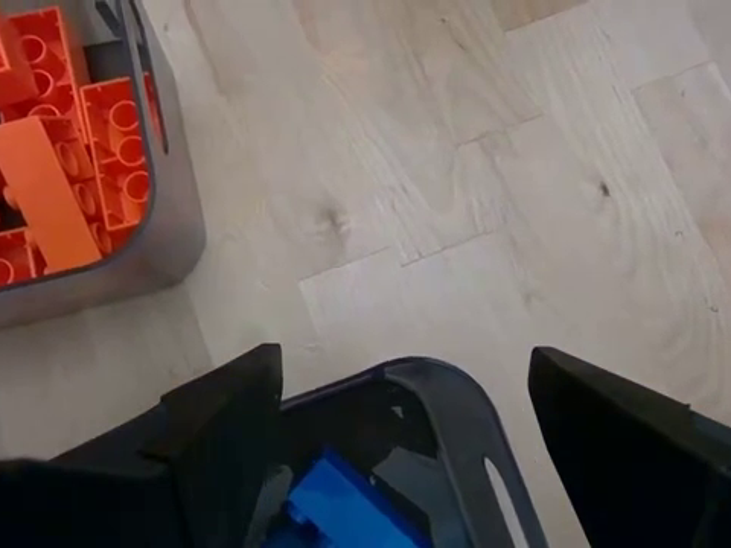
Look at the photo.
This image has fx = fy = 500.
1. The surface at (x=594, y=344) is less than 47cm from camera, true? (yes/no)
yes
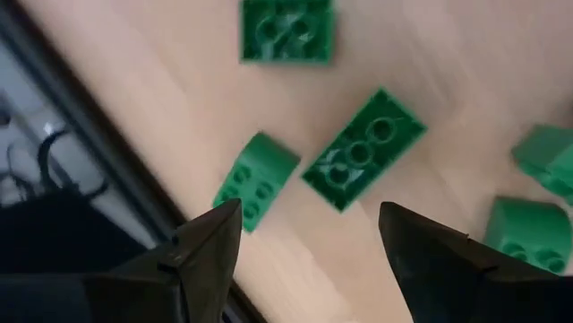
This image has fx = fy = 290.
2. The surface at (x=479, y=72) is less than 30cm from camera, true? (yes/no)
yes
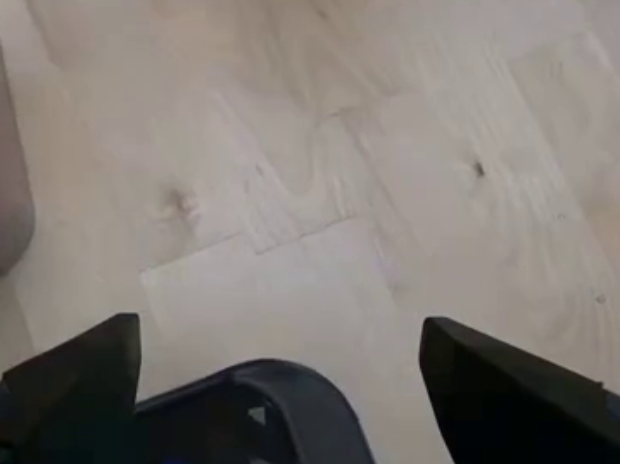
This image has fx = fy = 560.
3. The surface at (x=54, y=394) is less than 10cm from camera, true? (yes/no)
yes
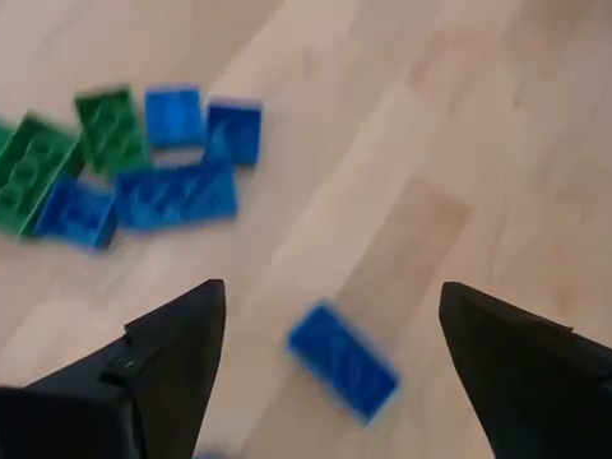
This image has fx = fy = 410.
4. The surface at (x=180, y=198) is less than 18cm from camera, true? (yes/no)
no
